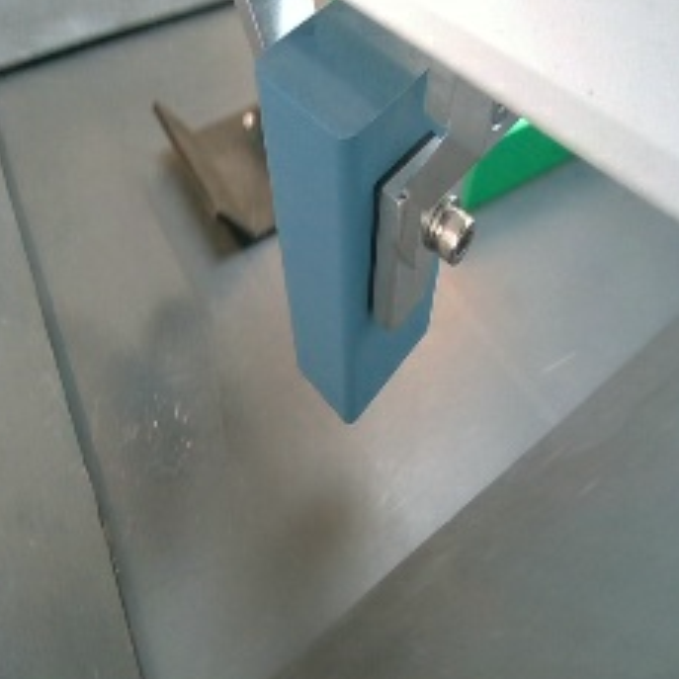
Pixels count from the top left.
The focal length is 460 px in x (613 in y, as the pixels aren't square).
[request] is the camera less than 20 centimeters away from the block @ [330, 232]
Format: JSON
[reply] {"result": true}
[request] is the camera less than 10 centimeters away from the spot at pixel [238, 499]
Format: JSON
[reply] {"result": false}
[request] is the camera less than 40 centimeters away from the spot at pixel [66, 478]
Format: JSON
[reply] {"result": true}
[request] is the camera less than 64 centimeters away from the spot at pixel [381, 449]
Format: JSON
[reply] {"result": true}
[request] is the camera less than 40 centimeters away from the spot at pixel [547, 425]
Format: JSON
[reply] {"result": true}
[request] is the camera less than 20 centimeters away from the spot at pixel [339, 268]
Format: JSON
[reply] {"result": true}
